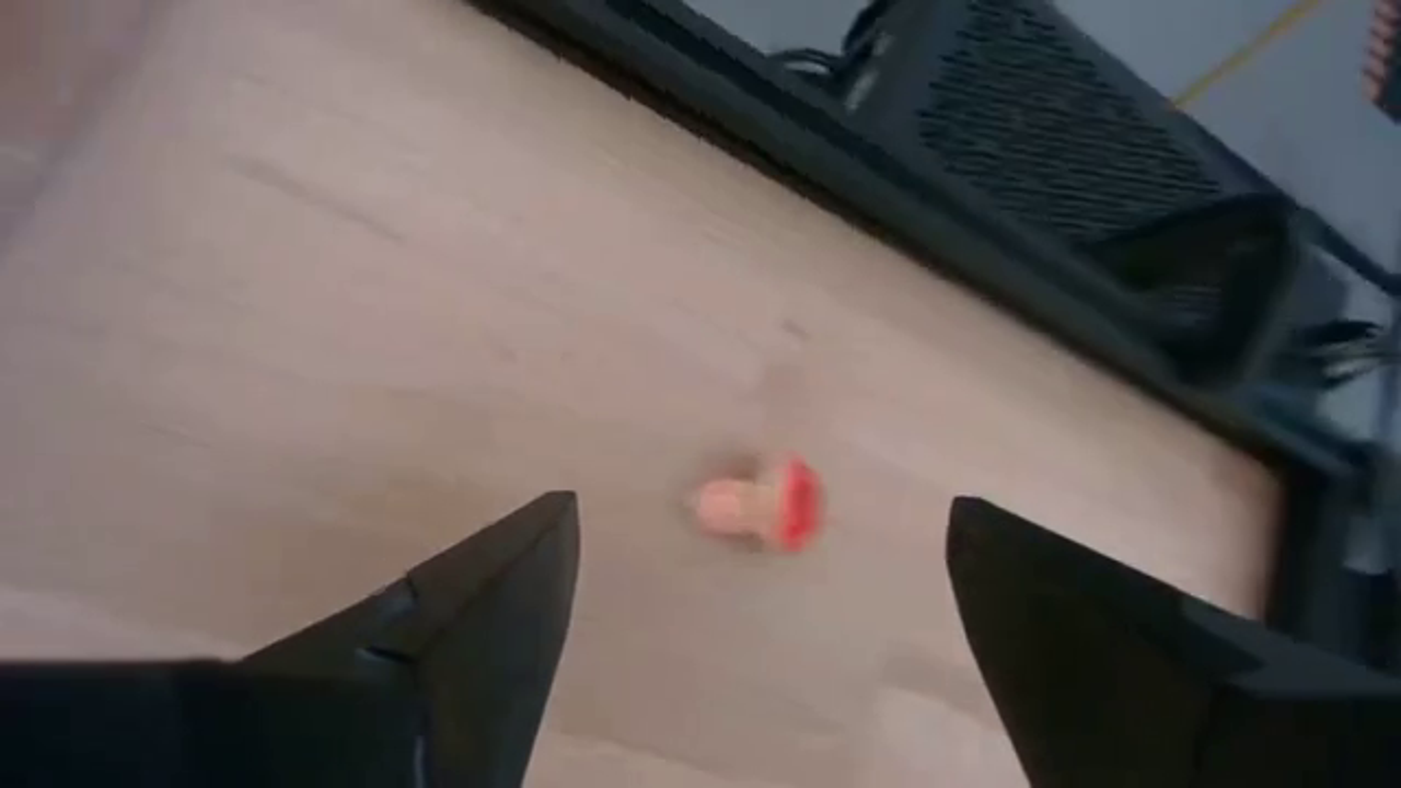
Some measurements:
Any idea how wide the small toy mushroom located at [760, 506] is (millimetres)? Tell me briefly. The small toy mushroom located at [760, 506] has a width of 20 millimetres.
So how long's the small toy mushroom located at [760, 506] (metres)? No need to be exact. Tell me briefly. The longest visible dimension of the small toy mushroom located at [760, 506] is 0.03 metres.
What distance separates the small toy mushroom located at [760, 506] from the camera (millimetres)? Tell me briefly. The distance between the lens and the small toy mushroom located at [760, 506] is 192 millimetres.
